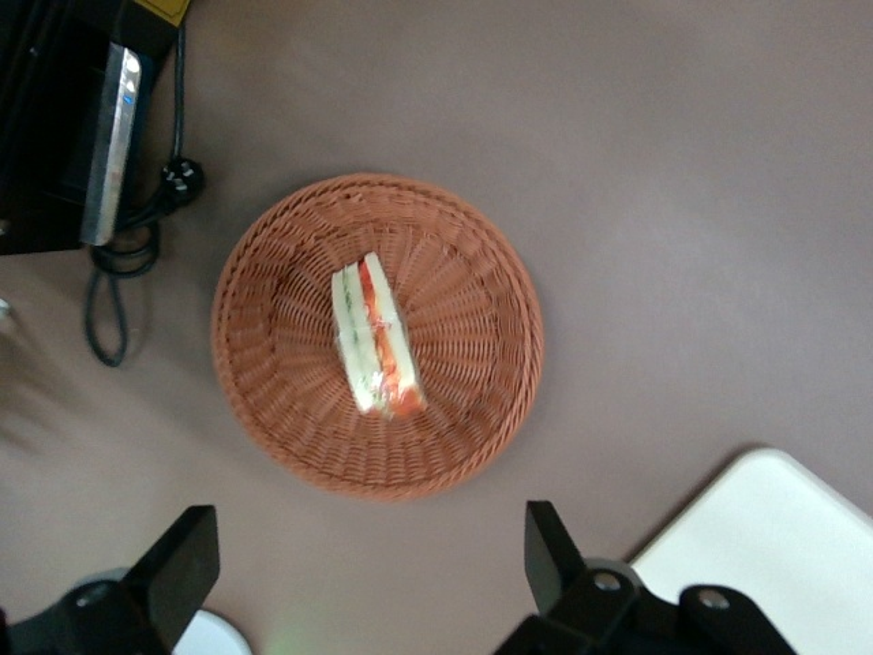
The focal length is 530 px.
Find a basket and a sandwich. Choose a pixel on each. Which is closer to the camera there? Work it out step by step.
Basket: at (464, 273), depth ~ 48.6 cm
Sandwich: at (373, 339), depth ~ 42.0 cm
Compare the depths: 42.0 < 48.6
Closer: sandwich
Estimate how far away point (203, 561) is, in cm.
13.7
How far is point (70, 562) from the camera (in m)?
0.61
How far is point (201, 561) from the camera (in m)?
0.14
